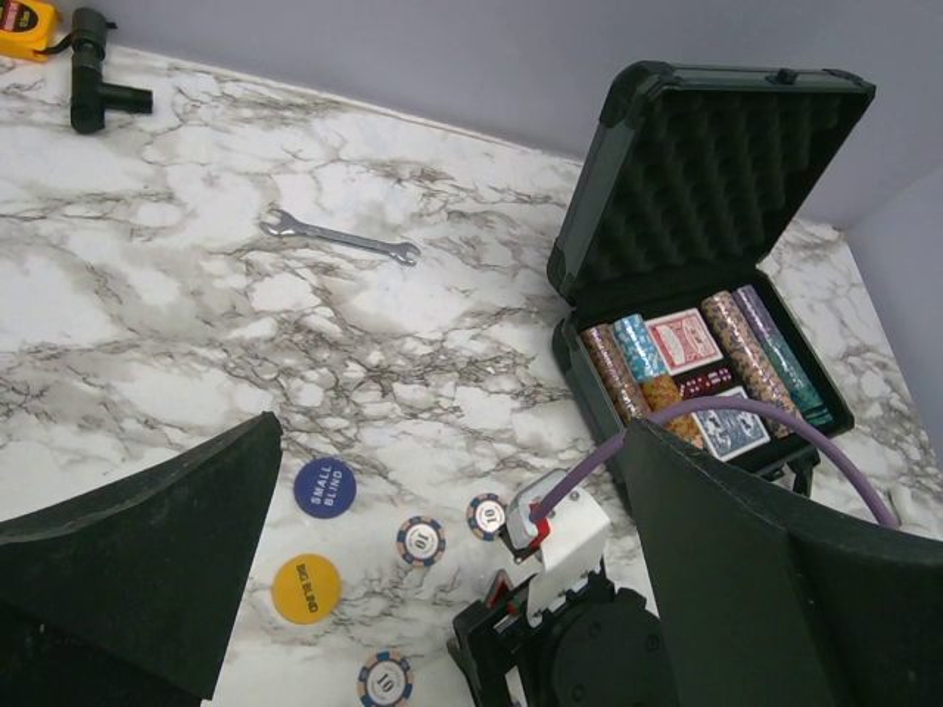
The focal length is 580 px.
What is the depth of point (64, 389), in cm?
41.4
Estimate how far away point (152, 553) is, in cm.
9.2
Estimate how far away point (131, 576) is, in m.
0.086
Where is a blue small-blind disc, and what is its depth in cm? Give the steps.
Location: (324, 488)
Endpoints: (293, 488), (355, 488)
Size in the image = 355 - 293 = 62 px
Physical size ~ 4.7 cm
Depth = focal length * physical size / size in the image = 580 * 4.7 / 62 = 44.0 cm
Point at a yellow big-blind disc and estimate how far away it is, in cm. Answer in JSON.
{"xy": [305, 588], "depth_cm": 41.6}
